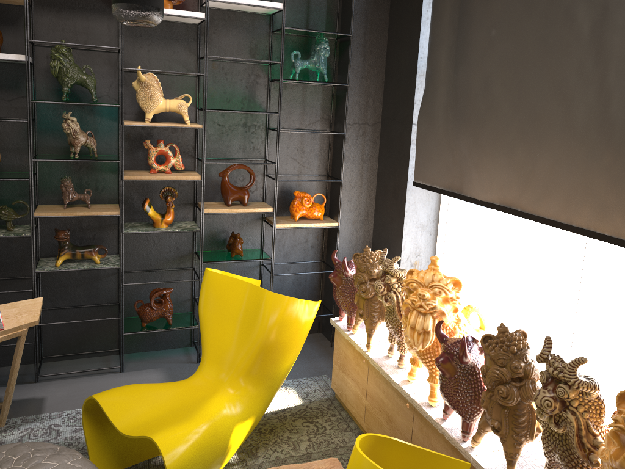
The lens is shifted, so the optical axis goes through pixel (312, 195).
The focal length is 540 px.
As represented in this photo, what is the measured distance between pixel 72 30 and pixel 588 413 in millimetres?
3320

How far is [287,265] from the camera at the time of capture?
412 cm

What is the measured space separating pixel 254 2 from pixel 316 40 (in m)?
0.54

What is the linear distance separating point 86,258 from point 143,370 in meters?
0.84

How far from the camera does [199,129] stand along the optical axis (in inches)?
146

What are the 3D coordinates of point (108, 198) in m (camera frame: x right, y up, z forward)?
(-1.35, -0.02, 3.57)

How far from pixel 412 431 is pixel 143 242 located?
2172mm

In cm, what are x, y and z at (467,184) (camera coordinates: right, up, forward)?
(88, 6, 305)

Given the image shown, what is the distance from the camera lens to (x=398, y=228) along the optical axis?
12.4ft

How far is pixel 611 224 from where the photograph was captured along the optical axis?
2.20 meters

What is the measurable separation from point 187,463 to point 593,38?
2.44m

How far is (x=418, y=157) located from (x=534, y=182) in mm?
1035

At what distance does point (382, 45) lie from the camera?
389 cm

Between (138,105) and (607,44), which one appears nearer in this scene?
(607,44)

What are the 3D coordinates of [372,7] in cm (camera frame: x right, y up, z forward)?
(42, 133, 381)

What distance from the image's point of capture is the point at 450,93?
10.6 ft

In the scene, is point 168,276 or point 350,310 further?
point 168,276

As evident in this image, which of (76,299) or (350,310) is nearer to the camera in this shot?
(350,310)

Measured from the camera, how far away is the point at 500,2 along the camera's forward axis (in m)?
2.78

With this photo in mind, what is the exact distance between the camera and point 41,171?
3402 millimetres

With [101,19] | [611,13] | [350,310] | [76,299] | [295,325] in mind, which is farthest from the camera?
[76,299]

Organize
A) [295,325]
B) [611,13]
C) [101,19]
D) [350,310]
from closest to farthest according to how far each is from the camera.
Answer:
[611,13], [295,325], [350,310], [101,19]

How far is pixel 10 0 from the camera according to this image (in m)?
3.04
